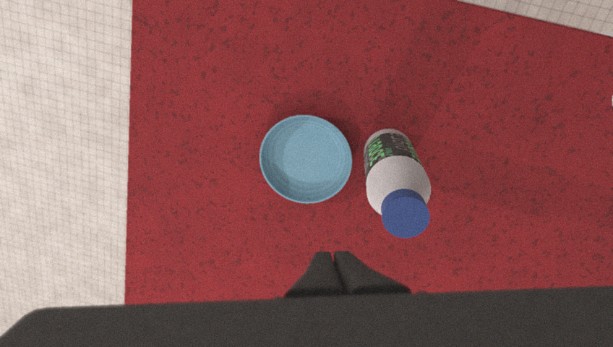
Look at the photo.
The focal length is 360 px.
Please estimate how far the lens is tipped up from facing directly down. 23°.
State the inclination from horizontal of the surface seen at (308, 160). 0°.
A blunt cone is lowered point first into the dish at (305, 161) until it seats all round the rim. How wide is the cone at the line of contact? 0.090 metres.
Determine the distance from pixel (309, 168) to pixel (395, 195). 0.154 metres.
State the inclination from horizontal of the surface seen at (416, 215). 0°.
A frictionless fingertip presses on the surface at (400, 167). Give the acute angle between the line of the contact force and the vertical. 69°.
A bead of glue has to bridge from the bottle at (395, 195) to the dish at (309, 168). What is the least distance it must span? 0.012 metres.
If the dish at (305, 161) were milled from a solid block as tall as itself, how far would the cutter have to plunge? 0.014 metres.
